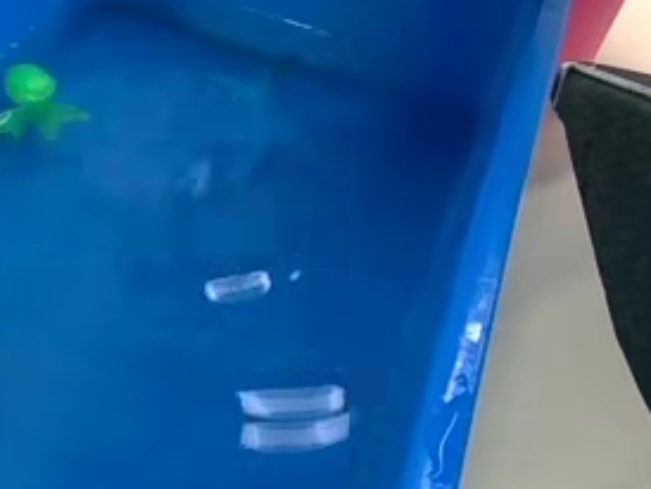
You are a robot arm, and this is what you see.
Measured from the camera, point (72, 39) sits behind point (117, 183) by 6 centimetres.
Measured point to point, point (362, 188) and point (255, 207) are 4 centimetres apart.
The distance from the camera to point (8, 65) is 33 centimetres.
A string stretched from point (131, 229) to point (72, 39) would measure 11 centimetres.
